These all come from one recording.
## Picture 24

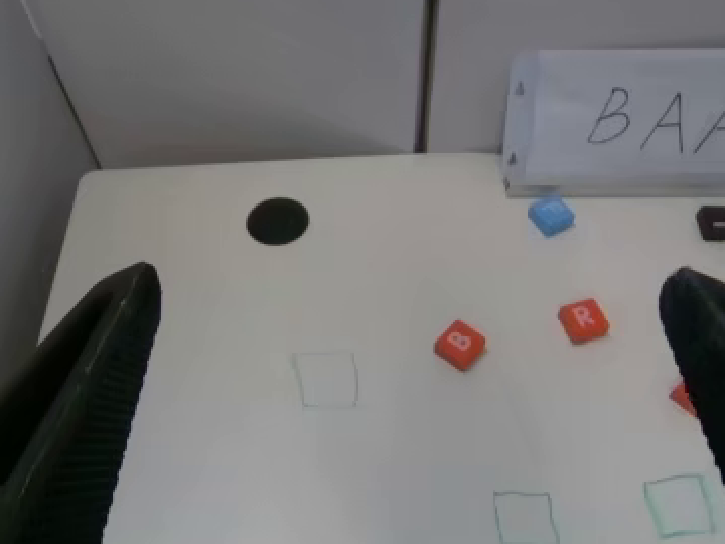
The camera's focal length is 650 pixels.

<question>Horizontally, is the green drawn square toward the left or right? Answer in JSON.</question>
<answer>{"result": "right"}</answer>
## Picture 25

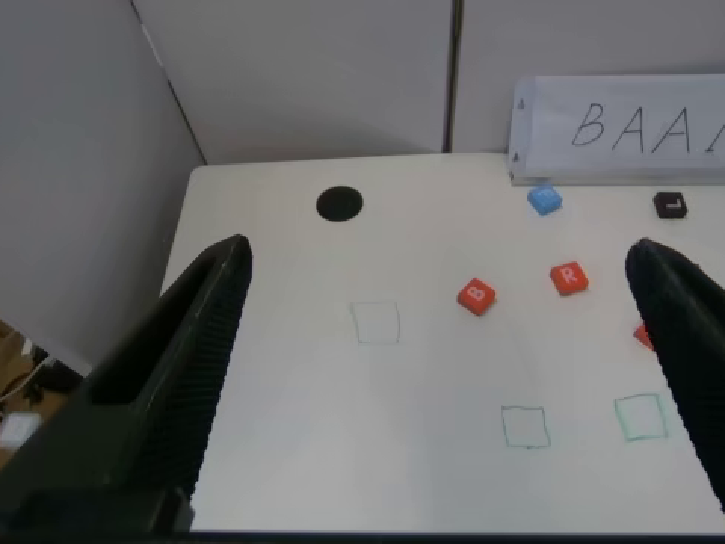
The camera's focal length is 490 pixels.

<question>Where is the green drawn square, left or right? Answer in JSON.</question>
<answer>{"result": "right"}</answer>
